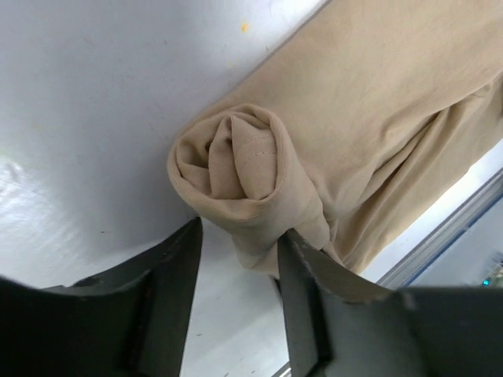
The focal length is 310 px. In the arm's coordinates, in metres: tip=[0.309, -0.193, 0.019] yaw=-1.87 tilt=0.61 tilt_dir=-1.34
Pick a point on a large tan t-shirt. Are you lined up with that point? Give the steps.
Large tan t-shirt: at (334, 145)
Where the gripper would land if lowered vertically: (238, 227)
Error right in the image: about 0.066 m
Error up in the image: about 0.024 m
Image right, in the arm's axes = (cos(yaw), sin(yaw)) = (cos(-1.87), sin(-1.87)) = (-0.295, -0.956)
Image up, in the arm's axes = (-sin(yaw), cos(yaw)) = (0.956, -0.295)
Move = error right * image right + error up * image up = 0.066 * (-0.295, -0.956) + 0.024 * (0.956, -0.295) = (0.003, -0.070) m
Goal = tip + move = (0.309, -0.193) + (0.003, -0.070) = (0.312, -0.263) m
Length of the move = sqrt(0.003^2 + (-0.070)^2) = 0.070 m
Lined up (within 0.02 m)? 0.070 >= 0.02, so no
